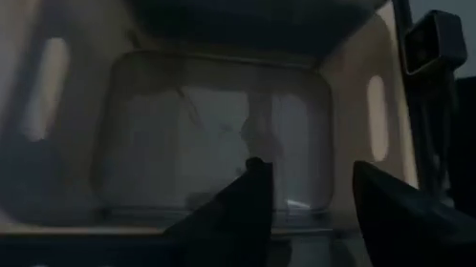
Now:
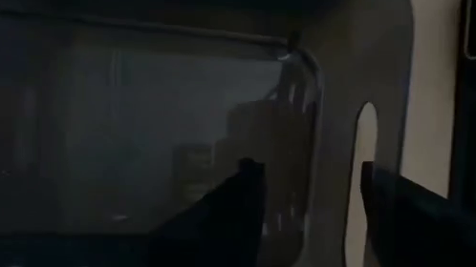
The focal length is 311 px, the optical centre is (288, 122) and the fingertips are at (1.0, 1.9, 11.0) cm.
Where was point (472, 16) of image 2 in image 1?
[406, 52]
